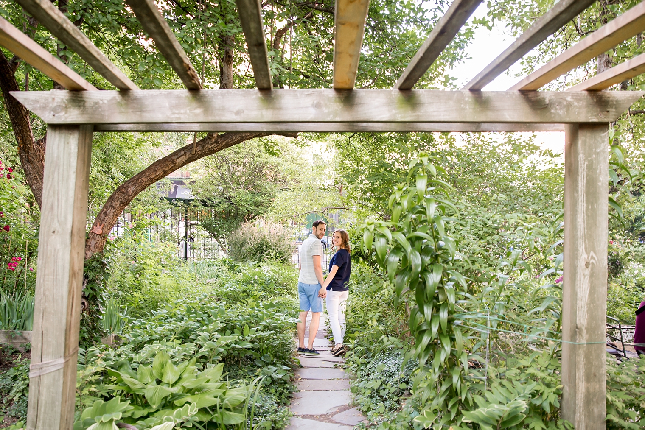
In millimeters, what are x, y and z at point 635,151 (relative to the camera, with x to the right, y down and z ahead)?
(4600, -940, 5777)

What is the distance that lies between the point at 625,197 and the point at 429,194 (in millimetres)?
2452

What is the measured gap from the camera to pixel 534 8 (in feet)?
19.6

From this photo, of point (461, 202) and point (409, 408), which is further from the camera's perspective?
point (461, 202)

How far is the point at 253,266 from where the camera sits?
9.09m

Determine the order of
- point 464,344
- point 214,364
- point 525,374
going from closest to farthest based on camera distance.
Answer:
point 525,374 → point 464,344 → point 214,364

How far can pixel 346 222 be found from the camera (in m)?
7.69

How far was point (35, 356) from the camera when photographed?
87.0 inches

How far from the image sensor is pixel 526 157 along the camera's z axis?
14.8 ft

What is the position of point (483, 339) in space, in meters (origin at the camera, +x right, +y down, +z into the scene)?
(0.97, 0.75, 2.37)

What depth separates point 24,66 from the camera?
168 inches

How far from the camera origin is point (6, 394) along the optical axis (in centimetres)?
338

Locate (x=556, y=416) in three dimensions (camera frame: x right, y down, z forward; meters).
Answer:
(1.36, 1.17, 2.29)

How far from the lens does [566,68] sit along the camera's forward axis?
6.46ft

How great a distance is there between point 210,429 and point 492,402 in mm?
1889

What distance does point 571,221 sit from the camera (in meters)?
2.27

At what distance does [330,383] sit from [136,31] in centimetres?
414

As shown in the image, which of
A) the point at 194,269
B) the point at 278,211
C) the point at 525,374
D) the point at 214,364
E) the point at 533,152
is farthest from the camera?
the point at 278,211

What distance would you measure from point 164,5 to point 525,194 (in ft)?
15.0

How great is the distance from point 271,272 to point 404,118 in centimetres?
631

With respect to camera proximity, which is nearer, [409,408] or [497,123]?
[497,123]

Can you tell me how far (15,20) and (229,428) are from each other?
467 centimetres

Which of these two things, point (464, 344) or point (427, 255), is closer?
point (427, 255)
